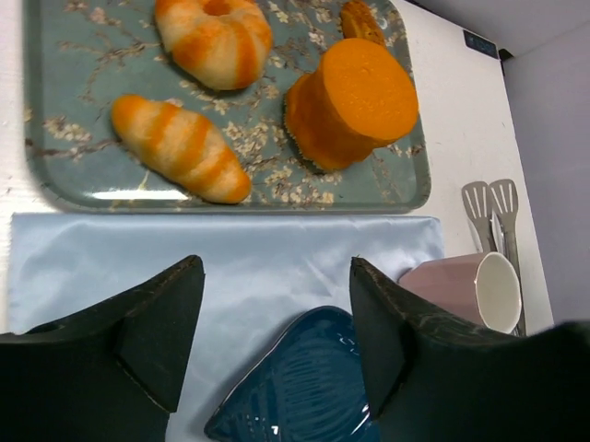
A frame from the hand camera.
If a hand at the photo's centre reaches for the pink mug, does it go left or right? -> Right
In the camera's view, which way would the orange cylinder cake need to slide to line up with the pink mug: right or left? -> Right
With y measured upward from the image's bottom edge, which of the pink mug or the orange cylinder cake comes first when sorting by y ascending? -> The pink mug
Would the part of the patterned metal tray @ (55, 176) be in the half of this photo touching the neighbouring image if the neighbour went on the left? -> Yes
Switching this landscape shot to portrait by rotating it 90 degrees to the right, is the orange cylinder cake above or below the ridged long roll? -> Below
